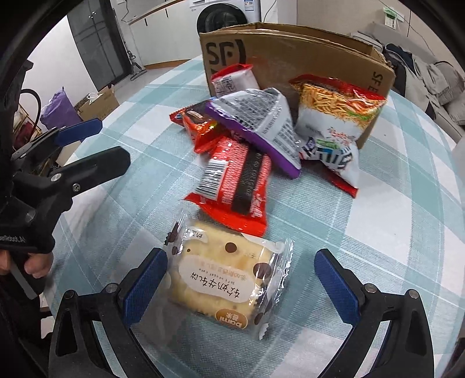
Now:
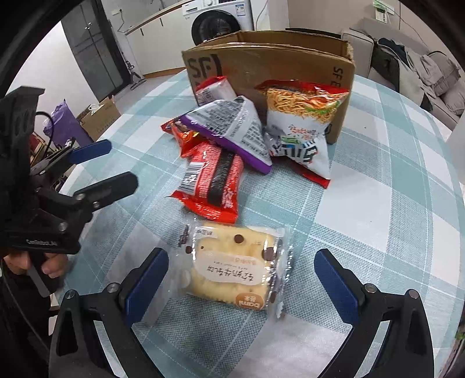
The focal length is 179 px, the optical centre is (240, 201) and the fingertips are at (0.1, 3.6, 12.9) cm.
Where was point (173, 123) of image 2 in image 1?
[184, 112]
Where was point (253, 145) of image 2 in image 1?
[285, 146]
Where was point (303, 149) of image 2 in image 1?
[340, 155]
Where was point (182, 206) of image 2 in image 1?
[197, 211]
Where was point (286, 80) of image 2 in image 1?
[324, 77]
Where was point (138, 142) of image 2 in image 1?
[141, 133]
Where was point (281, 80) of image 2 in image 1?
[319, 76]
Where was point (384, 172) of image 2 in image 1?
[404, 183]
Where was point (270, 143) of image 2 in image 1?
[299, 144]
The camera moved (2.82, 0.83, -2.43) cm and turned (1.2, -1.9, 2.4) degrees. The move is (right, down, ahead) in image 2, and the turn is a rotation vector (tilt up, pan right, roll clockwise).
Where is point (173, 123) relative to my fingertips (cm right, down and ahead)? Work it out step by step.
Match in image 1: (184, 112)
Lens distortion: too large to triangulate
Depth by eye ≈ 22.0 cm
Right of the camera ≈ -9.5 cm
Down from the camera ≈ -10.9 cm
Offset = (right, down, depth) − fingertips = (-9.5, -10.9, 22.0) − (0.1, 3.6, 12.9) = (-9.6, -14.5, 9.1) cm
Between the fingers? no
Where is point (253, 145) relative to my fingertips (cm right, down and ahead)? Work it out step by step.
Match in image 1: (285, 146)
Lens distortion: small
Without the rotation = (285, 146) rotated by (-1.2, 1.9, -2.4) degrees = (289, 148)
Disparity in x = 289 − 253 = 36 px
Pixels from centre = 289 − 240 = 49 px
Depth = (focal length × move right − pixels from centre × move ahead) / disparity = (179 × 2.82 − 49 × (-2.43)) / 36 = (504.78 − (-119.07)) / 36 = 623.85 / 36 = 17.3 cm
Right of the camera = (x − centre x) × depth / focal length = (253 − 240) × 17.3 / 179 = 1.3 cm
Down from the camera = (y − centre y) × depth / focal length = (145 − 201) × 17.3 / 179 = -5.4 cm
Offset = (right, down, depth) − fingertips = (1.3, -5.4, 17.3) − (0.1, 3.6, 12.9) = (1.2, -9.0, 4.4) cm
Between the fingers? no
